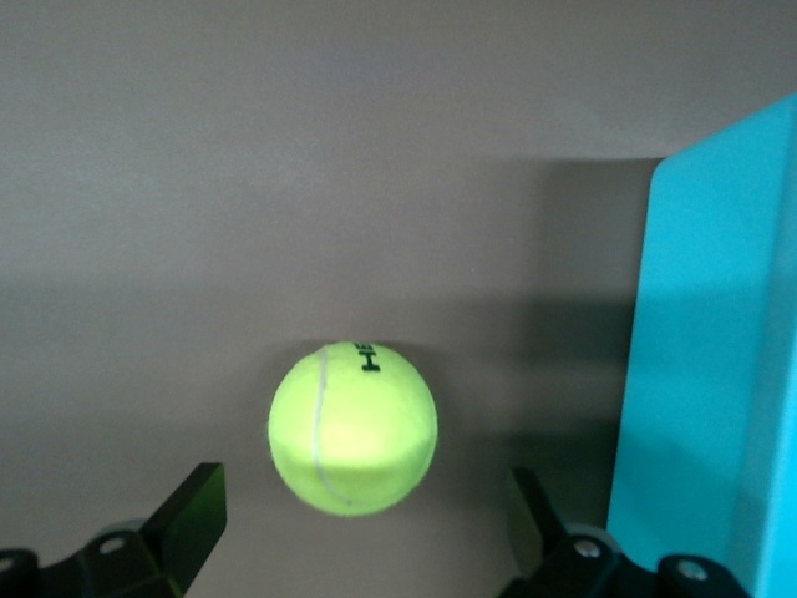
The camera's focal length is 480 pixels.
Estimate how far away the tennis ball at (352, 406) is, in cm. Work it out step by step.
Real span ≈ 6.1 cm
Edges: (352, 343), (352, 515)
Span in pixels = 515 − 343 = 172 px
Depth = focal length × real span / span in pixels = 480 × 6.1 / 172 = 17.0 cm
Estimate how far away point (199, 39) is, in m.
0.20
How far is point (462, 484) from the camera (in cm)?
22.8
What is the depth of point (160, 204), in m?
0.21
